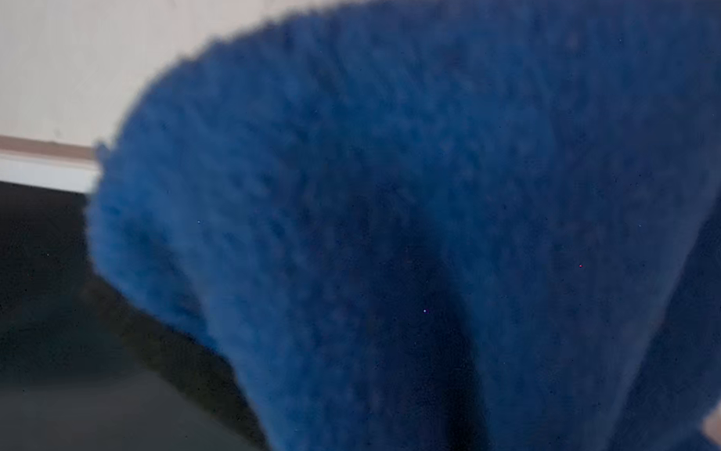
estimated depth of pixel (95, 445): 19.6 cm.
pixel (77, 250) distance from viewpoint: 17.8 cm.
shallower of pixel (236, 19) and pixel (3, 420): Pixel (236, 19).
